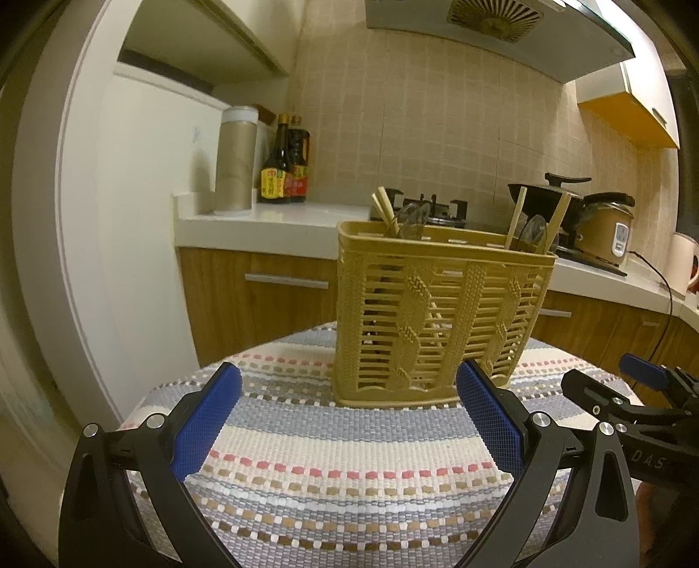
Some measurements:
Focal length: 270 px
So how far is point x=208, y=334 from point x=483, y=94?
a) 4928 mm
b) 2398 mm
c) 1167 mm
d) 10128 mm
c
What's the camera's distance to point x=240, y=103?
a) 1246 mm
b) 1992 mm
c) 780 mm
d) 3184 mm
c
Depth reading at point x=563, y=178?
a) 338 mm
b) 575 mm
c) 980 mm
b
So which is further, point x=483, y=94 or point x=186, y=354?
a) point x=483, y=94
b) point x=186, y=354
a
Tell me the distance from the viewpoint to point x=279, y=308.
a) 445 mm
b) 243 mm
a
what's the real distance point x=186, y=354 to point x=392, y=365
a) 876 mm
b) 467 mm
b
What's the camera depth reading for point x=392, y=365?
a) 201 mm
b) 351 mm
c) 614 mm
d) 115 mm
a
What depth does the camera see point x=208, y=334 at?
a) 300 mm
b) 185 mm
c) 487 mm
d) 114 mm
c
